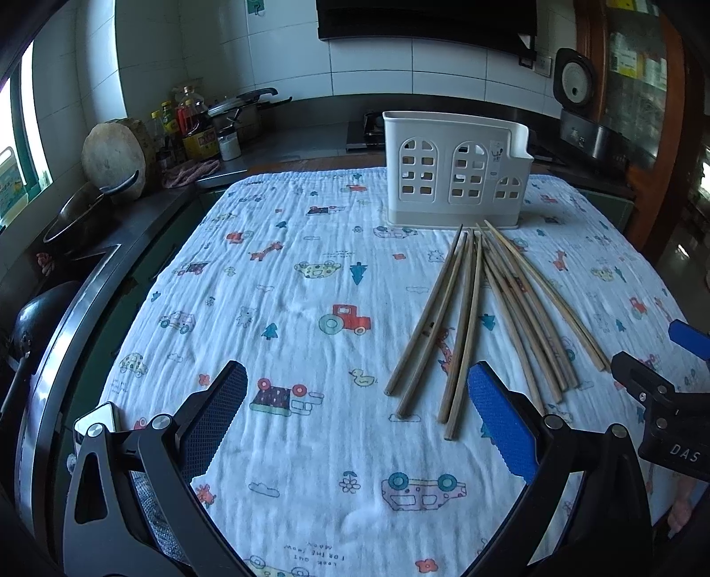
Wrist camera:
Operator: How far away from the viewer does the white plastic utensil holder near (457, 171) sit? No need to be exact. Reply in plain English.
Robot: From where the picture was taken, the white plastic utensil holder near (457, 171) is about 29 centimetres away.
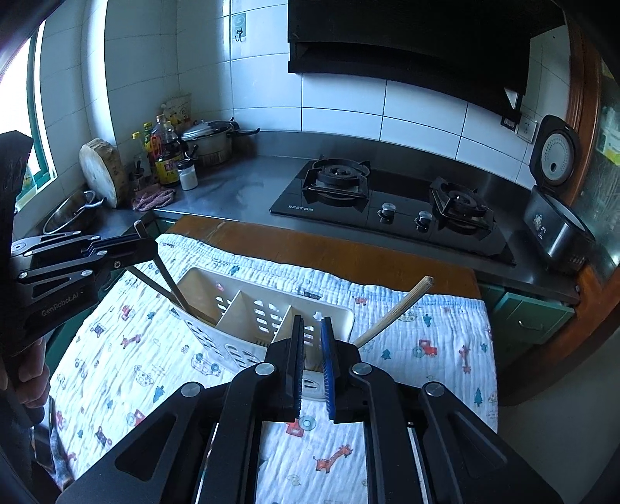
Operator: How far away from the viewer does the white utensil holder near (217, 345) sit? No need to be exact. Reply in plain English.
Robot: From where the picture was taken, the white utensil holder near (217, 345) is about 24 centimetres away.
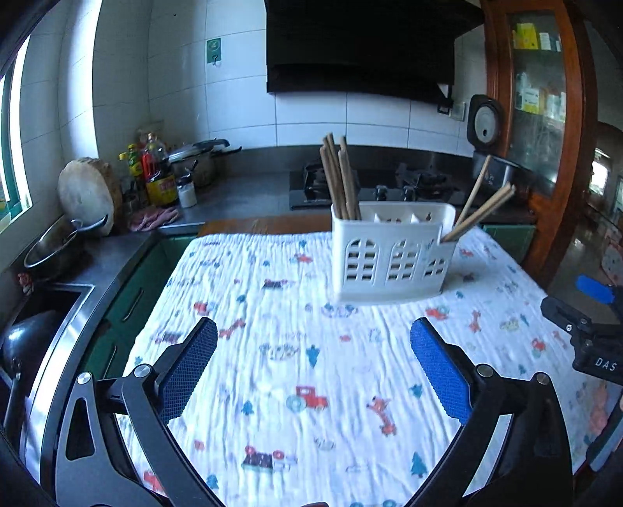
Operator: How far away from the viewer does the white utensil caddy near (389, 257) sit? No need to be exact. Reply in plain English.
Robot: From where the picture was taken, the white utensil caddy near (389, 257) is about 32 centimetres away.
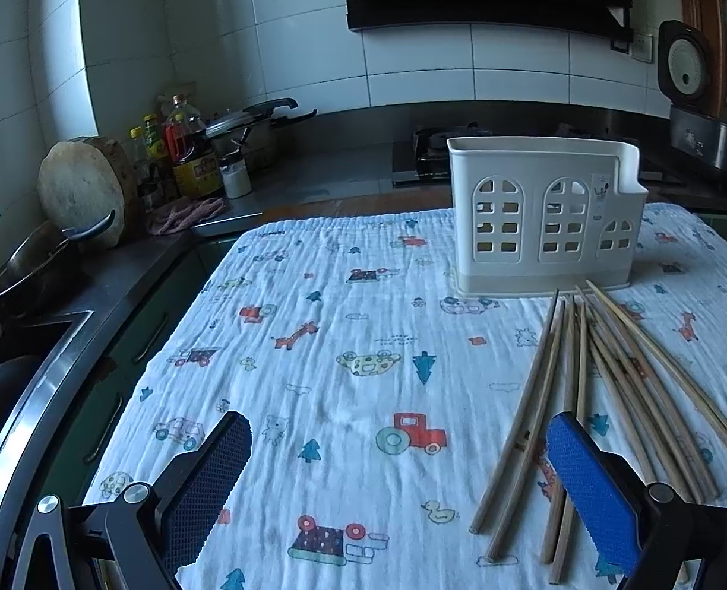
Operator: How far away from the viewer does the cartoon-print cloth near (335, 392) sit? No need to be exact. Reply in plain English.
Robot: From where the picture was taken, the cartoon-print cloth near (335, 392) is about 27 centimetres away.
